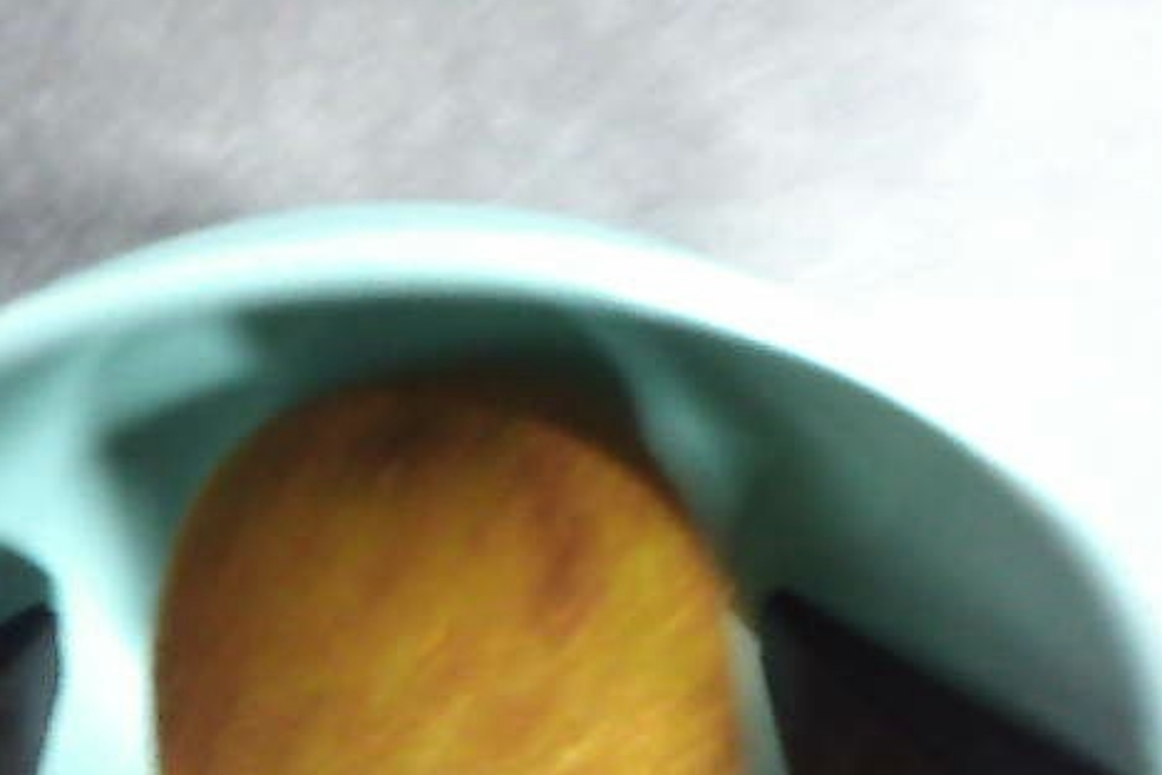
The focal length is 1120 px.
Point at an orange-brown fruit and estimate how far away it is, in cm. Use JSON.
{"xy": [448, 684], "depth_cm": 9.1}
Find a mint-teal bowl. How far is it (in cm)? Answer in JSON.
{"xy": [351, 271], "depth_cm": 7.2}
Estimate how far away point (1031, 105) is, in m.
0.128
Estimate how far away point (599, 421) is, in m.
0.102
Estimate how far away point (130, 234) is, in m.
0.125
